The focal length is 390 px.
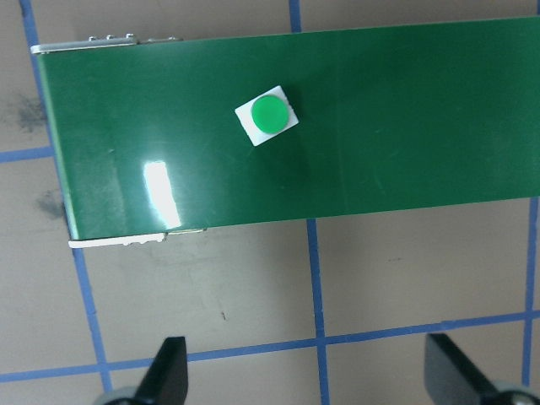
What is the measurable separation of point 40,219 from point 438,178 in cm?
38.0

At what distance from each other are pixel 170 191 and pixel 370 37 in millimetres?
204

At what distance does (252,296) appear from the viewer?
420 mm

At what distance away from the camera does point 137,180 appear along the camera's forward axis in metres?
0.320

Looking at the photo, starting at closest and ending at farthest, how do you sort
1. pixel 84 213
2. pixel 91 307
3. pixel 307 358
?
pixel 84 213 < pixel 91 307 < pixel 307 358

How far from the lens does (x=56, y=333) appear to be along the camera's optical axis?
416 mm

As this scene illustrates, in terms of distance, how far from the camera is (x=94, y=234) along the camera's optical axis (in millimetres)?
326

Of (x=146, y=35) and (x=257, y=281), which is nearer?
(x=146, y=35)

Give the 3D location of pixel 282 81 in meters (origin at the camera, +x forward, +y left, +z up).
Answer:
(0.312, -0.006, 0.095)

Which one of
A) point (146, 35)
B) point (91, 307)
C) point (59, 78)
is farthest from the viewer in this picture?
point (91, 307)

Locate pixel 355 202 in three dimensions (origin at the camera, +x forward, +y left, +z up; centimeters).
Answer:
(33.3, -6.9, -0.2)

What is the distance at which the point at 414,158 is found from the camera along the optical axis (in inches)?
12.99

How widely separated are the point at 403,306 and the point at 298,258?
13.2cm

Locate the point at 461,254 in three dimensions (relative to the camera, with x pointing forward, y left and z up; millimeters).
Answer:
(425, -203, -59)

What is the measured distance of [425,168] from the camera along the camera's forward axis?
1.089ft

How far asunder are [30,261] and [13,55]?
0.661 ft

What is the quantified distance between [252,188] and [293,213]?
41 millimetres

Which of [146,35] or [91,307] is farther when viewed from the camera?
[91,307]

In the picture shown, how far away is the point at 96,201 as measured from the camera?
32.1 centimetres

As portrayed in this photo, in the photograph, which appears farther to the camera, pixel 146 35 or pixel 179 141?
pixel 146 35

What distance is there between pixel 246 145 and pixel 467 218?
0.256 m

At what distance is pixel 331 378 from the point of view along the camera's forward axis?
0.446m

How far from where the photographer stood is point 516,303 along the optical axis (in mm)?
441
